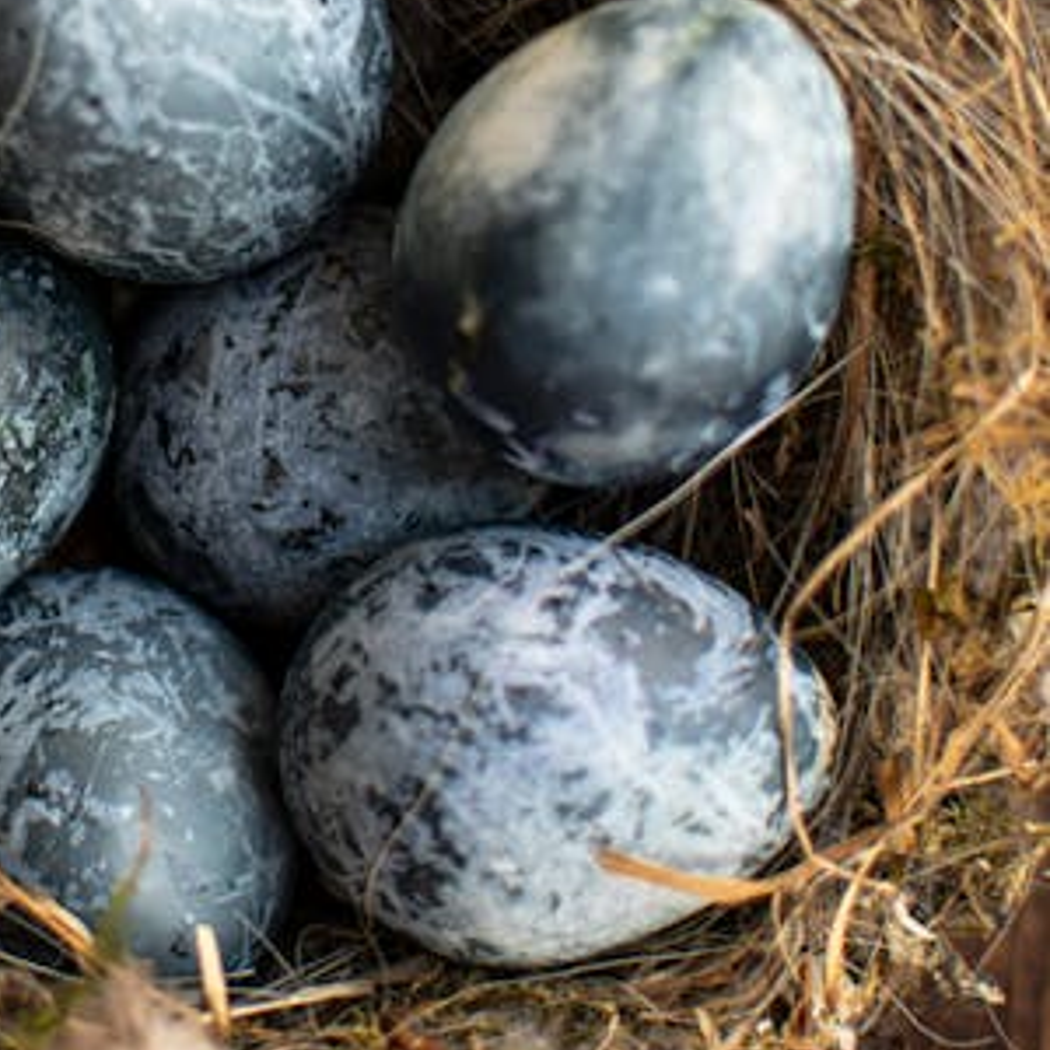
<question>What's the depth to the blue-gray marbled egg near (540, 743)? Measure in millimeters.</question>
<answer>~230 mm</answer>
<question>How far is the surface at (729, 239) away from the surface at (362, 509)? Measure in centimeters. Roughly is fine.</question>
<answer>~3 cm</answer>
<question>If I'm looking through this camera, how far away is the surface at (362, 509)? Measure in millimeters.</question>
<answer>~249 mm</answer>
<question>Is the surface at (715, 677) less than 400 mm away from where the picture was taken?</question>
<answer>yep</answer>
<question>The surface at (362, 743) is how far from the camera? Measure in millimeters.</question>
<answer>~234 mm</answer>
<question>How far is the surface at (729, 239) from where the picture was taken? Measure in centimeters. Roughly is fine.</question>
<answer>~23 cm</answer>
